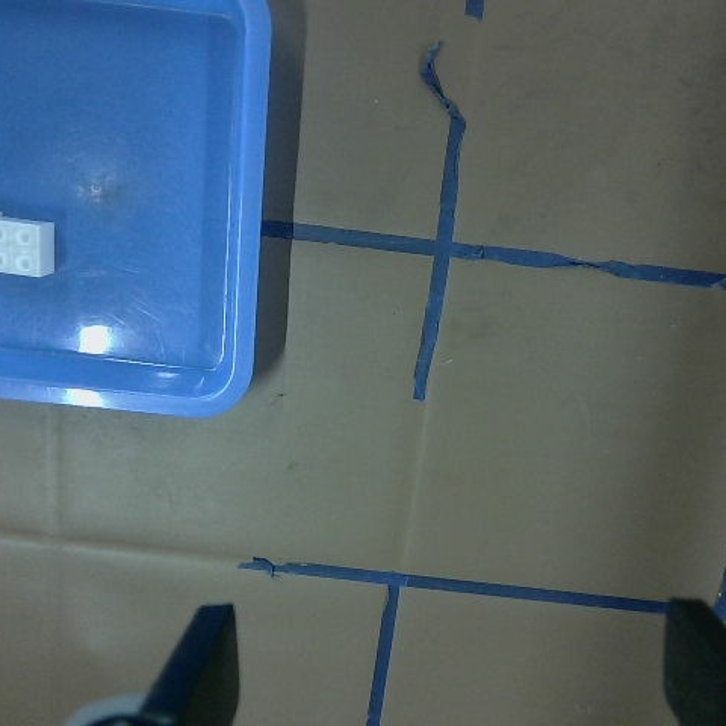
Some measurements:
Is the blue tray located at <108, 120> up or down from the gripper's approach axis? For pointing at the blue tray located at <108, 120>, the required vertical shift in the end effector's frame is up.
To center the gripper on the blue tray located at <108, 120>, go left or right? In the photo, the blue tray located at <108, 120> is found to the left of the gripper.
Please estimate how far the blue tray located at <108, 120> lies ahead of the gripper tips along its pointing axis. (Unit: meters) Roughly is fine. To be level with the blue tray located at <108, 120>, the gripper must still advance 0.29 meters.
